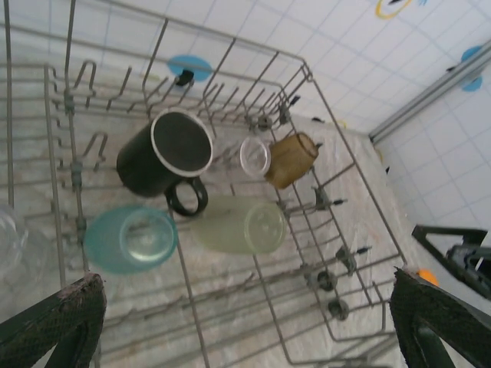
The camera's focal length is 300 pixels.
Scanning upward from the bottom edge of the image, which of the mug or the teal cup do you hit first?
the teal cup
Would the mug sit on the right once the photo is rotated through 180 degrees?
yes
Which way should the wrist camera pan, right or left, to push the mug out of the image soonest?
right
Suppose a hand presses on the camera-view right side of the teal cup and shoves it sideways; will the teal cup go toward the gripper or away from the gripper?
away from the gripper
